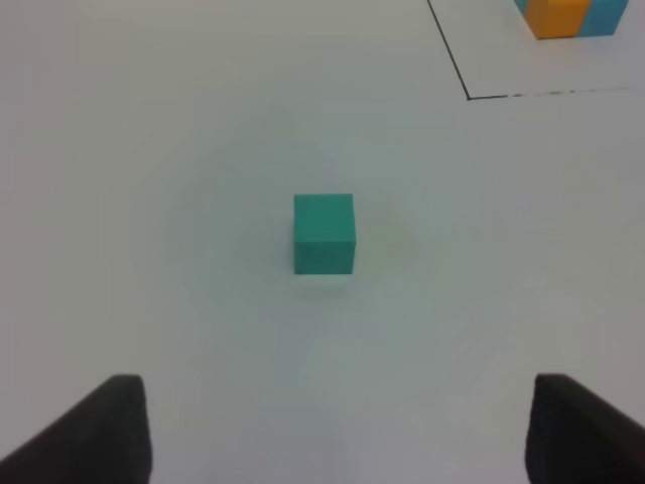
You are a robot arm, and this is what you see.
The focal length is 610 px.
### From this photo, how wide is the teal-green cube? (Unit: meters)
0.040 meters

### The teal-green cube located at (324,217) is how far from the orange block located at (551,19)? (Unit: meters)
0.329 meters

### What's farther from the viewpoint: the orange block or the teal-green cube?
the orange block

